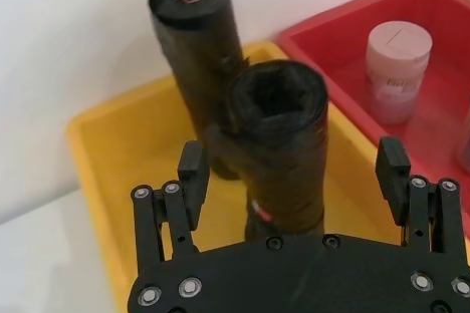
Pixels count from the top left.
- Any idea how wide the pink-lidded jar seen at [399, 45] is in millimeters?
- Something like 45mm.
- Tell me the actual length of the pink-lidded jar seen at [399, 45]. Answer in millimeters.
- I'd guess 90mm.
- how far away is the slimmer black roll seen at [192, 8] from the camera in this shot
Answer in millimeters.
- About 220mm from the camera.
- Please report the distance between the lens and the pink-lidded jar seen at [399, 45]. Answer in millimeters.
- It's 317mm away.
